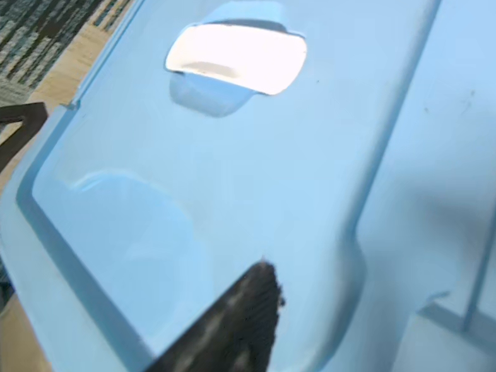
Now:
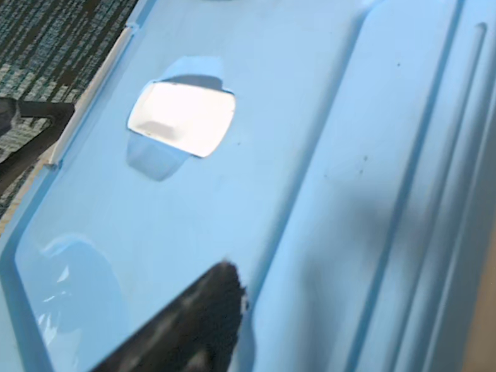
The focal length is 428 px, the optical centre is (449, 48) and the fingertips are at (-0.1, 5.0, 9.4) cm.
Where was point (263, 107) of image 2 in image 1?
[342, 48]
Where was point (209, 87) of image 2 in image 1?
[271, 29]
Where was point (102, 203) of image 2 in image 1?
[144, 139]
